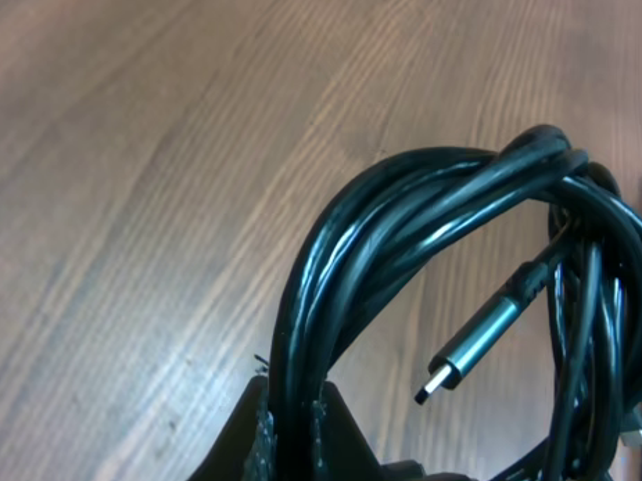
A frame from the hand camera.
**Question:** Guess how far the spot at <308, 280> is from the lens.
**Answer:** Roughly 0.085 m

**Question:** depth from camera for the spot at <598, 118>
**Answer:** Roughly 0.557 m

**Question:** What's the depth to the spot at <210, 348>?
**Answer:** Roughly 0.347 m

**Question:** How far away from the viewer does the spot at <570, 88> sit?
**Answer:** Roughly 0.577 m

**Question:** What's the range from the camera to the spot at <215, 412>?
**Answer:** Roughly 0.326 m

